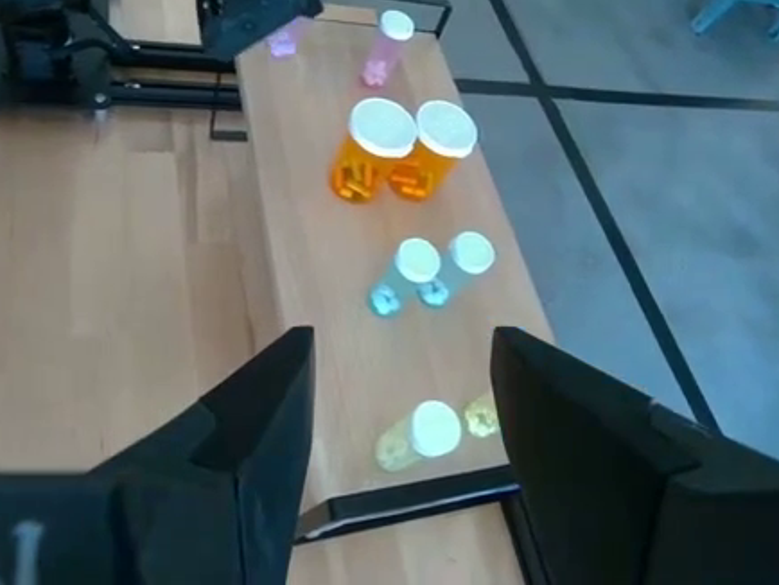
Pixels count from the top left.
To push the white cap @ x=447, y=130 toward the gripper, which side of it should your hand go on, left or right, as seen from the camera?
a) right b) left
a)
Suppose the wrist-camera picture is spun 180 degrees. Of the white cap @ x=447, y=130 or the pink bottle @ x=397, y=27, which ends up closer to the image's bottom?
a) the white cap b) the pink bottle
b)
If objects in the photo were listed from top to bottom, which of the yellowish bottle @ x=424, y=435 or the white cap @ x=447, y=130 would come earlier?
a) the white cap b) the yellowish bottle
a)
